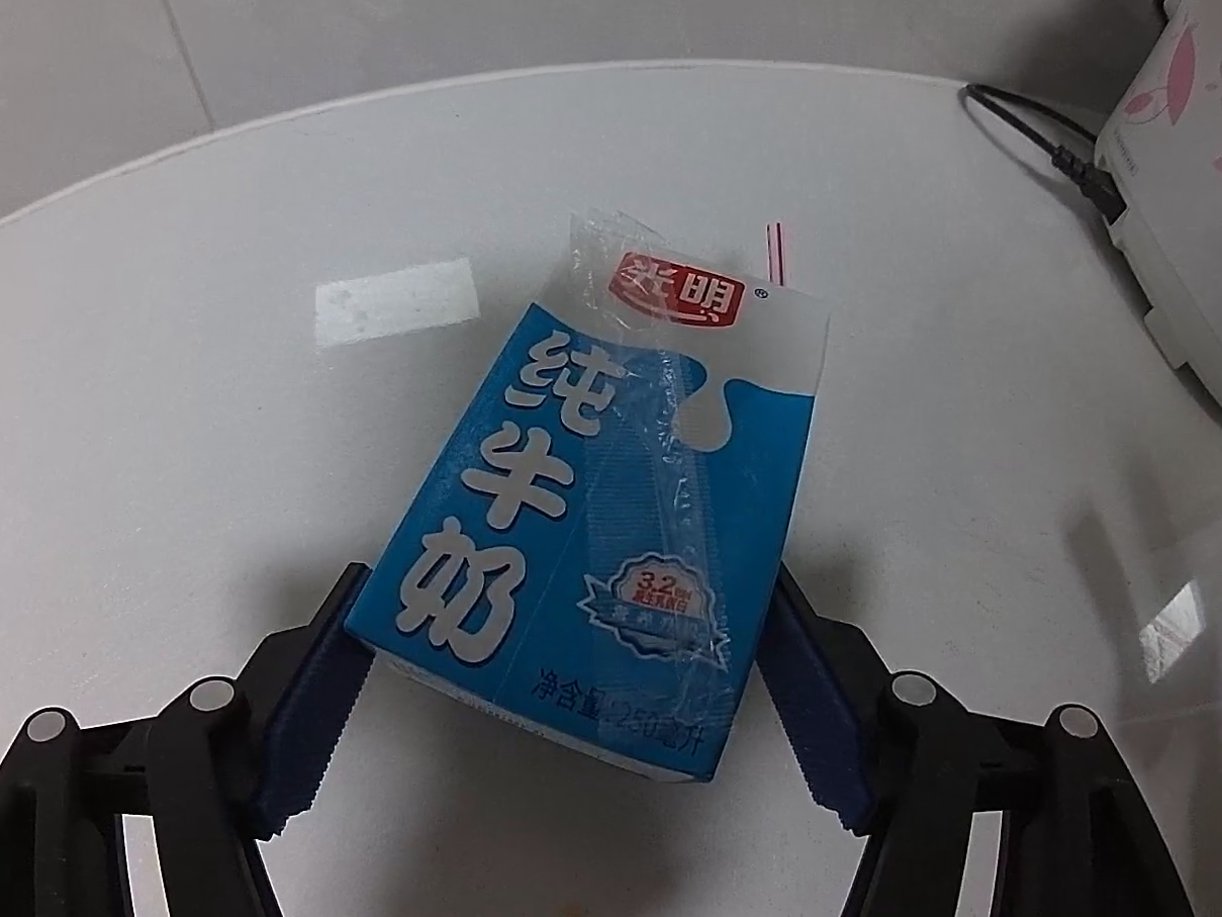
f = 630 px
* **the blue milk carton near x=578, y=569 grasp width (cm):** 6.2
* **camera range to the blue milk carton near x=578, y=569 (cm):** 9.8
